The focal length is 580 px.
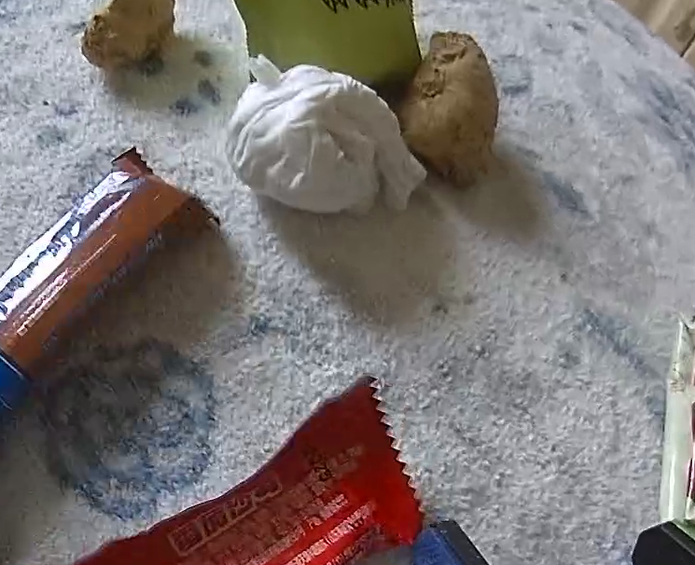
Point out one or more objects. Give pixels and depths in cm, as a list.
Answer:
- white tissue ball (312, 145): 13.0 cm
- red wrapper (246, 555): 9.9 cm
- blue-and-brown bar wrapper (24, 330): 10.4 cm

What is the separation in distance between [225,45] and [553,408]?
0.147m

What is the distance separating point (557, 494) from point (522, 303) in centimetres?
5.1

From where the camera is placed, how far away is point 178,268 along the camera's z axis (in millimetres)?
135

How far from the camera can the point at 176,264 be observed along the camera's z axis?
0.136 meters

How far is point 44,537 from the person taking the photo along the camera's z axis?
3.84 inches

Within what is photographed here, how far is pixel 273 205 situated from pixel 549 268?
8.1 cm

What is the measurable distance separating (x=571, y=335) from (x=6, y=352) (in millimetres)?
142

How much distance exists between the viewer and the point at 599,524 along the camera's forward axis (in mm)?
131

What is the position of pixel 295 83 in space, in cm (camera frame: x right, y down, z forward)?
(-1.0, -4.7, 13.2)

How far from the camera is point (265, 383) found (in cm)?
12.6

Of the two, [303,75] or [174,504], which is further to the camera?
[303,75]

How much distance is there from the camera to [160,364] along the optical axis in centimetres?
12.3

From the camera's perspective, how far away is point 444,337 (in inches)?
5.65

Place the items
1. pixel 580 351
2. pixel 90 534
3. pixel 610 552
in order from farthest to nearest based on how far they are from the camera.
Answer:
pixel 580 351, pixel 610 552, pixel 90 534

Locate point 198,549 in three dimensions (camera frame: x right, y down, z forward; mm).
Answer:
(-26, 50, 97)

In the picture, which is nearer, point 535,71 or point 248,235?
point 248,235

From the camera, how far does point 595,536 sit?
0.129 meters
